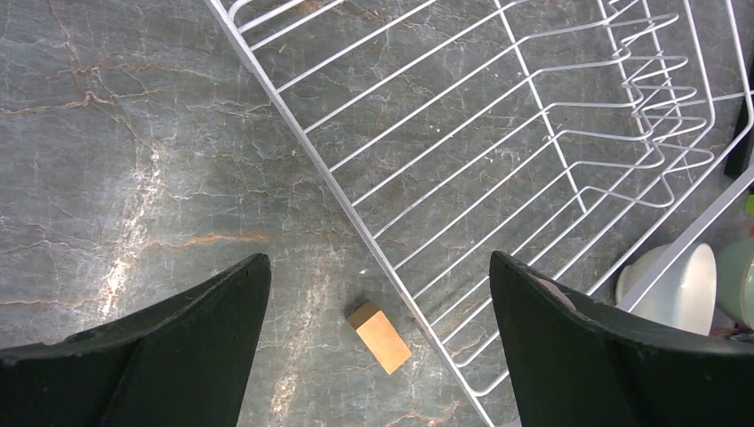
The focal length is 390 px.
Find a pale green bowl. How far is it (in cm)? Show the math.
Pixel: (733, 260)
Edge pixels: (734, 243), (734, 319)
Apparent span = 319 - 243 = 76 px
Actual span ≈ 8.9 cm
Depth = focal length * actual span / apparent span = 390 * 8.9 / 76 = 45.7 cm
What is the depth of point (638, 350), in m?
0.063
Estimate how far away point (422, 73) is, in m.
0.311
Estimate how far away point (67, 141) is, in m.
0.225
